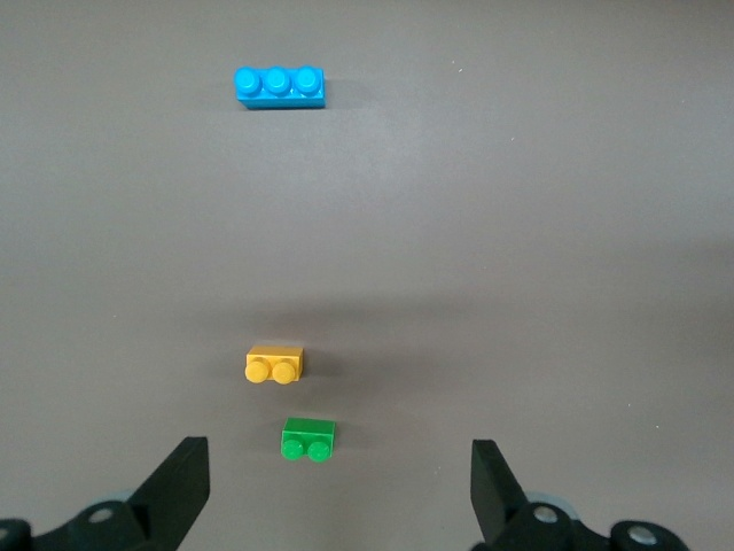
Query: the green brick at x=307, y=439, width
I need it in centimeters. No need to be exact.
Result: Looks like 6 cm.
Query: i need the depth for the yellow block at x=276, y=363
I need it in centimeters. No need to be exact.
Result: 52 cm or so.
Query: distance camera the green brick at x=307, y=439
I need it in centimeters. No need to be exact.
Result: Close to 54 cm.
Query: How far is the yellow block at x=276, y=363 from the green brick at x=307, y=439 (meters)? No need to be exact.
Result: I'd say 0.10 m.
